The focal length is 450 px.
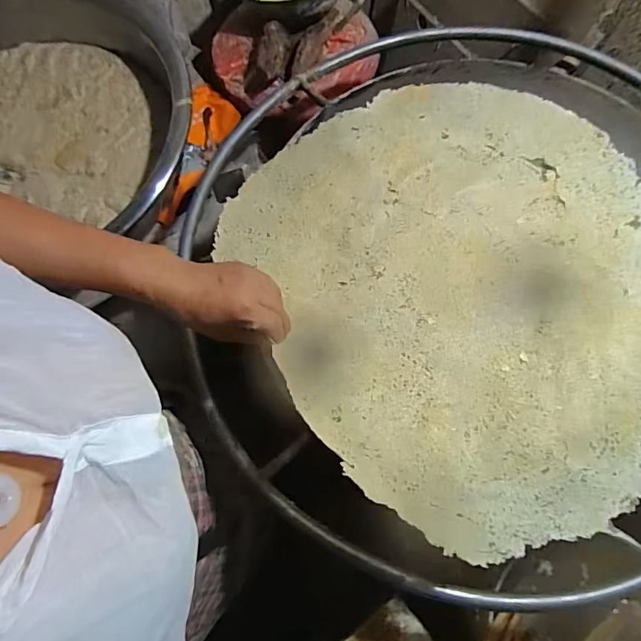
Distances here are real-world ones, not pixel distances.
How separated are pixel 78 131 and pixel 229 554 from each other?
2.730ft

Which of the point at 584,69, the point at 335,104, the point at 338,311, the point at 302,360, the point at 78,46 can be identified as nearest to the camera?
the point at 302,360

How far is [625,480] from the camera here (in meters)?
0.49

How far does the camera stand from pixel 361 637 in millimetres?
609

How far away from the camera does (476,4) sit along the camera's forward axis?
1.00 metres

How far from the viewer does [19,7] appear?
0.81m

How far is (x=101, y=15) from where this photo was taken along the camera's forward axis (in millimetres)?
795

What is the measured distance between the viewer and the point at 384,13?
1185mm

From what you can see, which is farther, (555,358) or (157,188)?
(157,188)

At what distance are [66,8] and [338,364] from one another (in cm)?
82.1

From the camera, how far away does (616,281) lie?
0.56 metres

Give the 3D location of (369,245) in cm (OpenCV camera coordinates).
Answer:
(6.5, -9.9, 58.6)

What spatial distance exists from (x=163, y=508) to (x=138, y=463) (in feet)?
0.10

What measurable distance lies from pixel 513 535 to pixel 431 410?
0.493 ft

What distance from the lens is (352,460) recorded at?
0.43 metres

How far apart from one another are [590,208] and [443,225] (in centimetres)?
20.0

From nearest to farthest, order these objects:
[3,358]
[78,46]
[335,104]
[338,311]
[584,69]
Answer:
[3,358] → [338,311] → [335,104] → [584,69] → [78,46]

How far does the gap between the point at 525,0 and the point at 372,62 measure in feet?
1.22

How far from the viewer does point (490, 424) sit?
513 millimetres

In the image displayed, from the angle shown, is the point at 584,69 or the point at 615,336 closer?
the point at 615,336

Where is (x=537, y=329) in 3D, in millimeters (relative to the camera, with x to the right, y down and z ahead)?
(267, 10, 543)

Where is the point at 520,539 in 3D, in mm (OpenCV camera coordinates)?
(211, 229, 470)

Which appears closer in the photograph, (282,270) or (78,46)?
(282,270)
